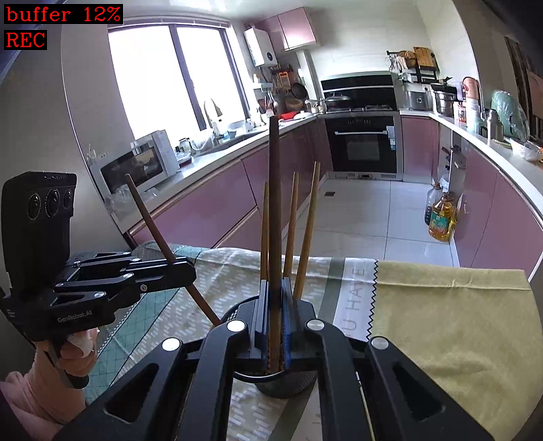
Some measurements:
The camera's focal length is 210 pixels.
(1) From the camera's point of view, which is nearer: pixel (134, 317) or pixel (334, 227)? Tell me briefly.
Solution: Weighing pixel (134, 317) against pixel (334, 227) for camera distance, the nearer is pixel (134, 317).
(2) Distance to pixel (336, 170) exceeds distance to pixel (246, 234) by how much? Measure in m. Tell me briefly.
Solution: How much farther pixel (336, 170) is than pixel (246, 234) from the camera: 1.08m.
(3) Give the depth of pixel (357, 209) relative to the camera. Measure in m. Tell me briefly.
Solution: Pixel (357, 209) lies at roughly 1.75m from the camera.
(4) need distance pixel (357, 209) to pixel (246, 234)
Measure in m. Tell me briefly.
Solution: Pixel (357, 209) and pixel (246, 234) are 1.08m apart.
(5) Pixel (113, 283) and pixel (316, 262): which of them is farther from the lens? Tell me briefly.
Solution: Looking at pixel (113, 283) and pixel (316, 262), the one further back is pixel (316, 262).
